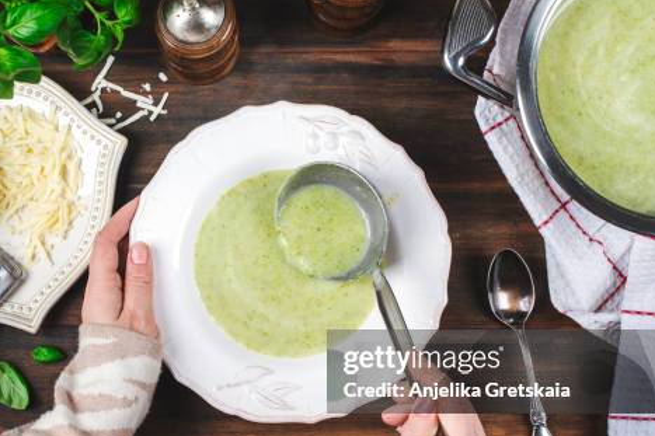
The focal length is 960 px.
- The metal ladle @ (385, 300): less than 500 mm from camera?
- no
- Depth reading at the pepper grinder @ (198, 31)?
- 684 mm
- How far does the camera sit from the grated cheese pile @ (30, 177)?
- 737 mm
